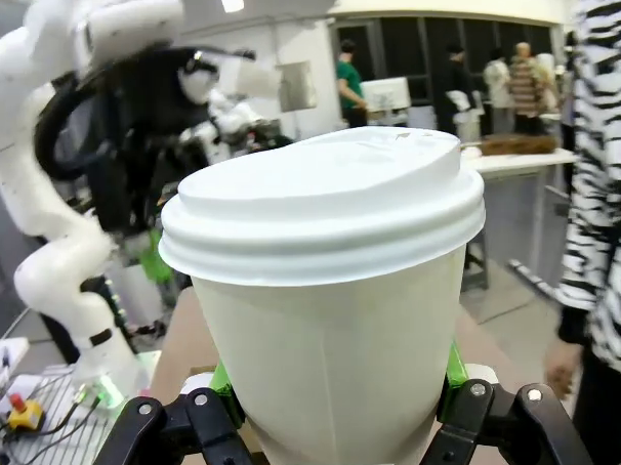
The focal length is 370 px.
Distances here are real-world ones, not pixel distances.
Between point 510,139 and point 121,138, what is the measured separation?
1.992 metres

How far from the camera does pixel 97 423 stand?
0.672m

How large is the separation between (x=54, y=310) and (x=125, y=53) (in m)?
0.612

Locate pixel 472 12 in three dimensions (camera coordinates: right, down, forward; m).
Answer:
(2.824, -3.894, 5.335)

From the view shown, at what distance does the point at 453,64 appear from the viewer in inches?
154.85

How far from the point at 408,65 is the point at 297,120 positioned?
6.929 feet

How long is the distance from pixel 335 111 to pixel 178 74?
5.993 metres

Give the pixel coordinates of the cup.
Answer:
(333, 297)

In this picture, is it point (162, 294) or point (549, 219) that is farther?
point (549, 219)

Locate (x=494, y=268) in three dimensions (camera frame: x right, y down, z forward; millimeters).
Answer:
(1253, 242, 2327)

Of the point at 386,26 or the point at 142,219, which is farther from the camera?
the point at 386,26

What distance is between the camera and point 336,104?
5897 mm

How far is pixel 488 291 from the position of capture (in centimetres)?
211.5

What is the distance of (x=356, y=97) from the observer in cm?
389.8

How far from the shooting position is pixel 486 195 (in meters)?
3.653

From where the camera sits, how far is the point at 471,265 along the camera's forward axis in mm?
2365

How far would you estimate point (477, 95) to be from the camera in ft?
13.391

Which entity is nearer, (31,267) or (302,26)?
(31,267)
